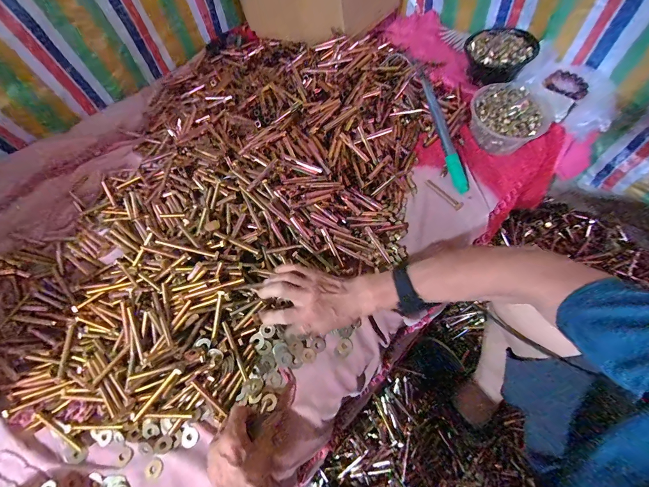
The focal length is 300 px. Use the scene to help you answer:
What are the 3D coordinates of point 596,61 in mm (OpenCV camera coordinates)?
(688, -459, 760)

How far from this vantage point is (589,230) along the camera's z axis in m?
0.963

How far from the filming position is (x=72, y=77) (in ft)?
2.644

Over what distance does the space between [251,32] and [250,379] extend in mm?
1069

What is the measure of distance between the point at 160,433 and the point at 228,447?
0.502 ft

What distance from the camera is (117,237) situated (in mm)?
633

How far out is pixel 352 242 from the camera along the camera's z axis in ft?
1.892

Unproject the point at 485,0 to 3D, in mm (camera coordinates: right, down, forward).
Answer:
(435, -653, 809)

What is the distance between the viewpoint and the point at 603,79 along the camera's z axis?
64.4 centimetres

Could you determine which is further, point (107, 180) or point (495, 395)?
point (107, 180)

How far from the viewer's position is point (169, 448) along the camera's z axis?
0.447 meters

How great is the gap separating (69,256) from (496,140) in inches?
36.51

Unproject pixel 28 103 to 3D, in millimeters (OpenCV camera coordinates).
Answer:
(-756, -358, 767)

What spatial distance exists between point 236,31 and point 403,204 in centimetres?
86.9

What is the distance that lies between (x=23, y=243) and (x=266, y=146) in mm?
583

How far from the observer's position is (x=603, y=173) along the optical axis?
90.5cm

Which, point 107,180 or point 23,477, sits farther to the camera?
point 107,180

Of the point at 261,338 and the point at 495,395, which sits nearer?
the point at 261,338

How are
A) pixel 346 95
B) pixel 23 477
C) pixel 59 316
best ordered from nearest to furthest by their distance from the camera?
pixel 23 477
pixel 59 316
pixel 346 95

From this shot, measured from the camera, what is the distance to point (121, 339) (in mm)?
488

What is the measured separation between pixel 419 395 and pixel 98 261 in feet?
2.624

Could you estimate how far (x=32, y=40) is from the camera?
2.361 ft

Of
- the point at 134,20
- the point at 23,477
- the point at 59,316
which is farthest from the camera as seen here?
the point at 134,20
